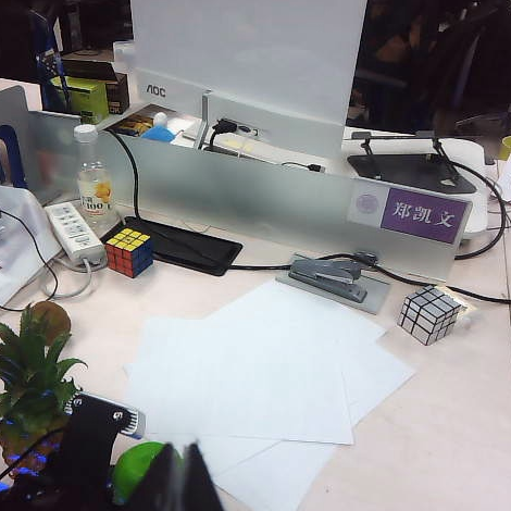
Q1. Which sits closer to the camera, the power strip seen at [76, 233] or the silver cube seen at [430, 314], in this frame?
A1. silver cube

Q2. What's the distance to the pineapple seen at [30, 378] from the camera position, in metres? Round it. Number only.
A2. 0.45

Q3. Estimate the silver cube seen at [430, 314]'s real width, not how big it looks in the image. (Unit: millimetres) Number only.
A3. 87

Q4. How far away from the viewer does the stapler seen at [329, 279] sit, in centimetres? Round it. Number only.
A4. 85

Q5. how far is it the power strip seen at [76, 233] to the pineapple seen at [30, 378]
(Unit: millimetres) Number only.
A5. 491

